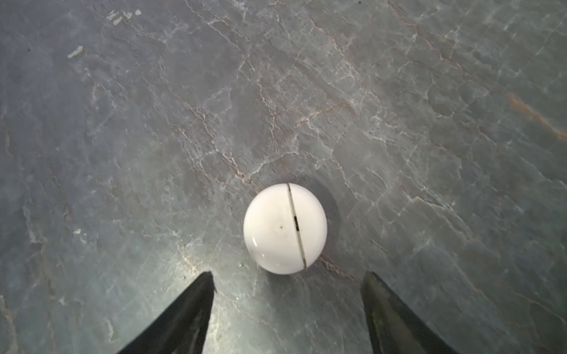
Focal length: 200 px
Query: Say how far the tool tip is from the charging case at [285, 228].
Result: Approximately 0.028m
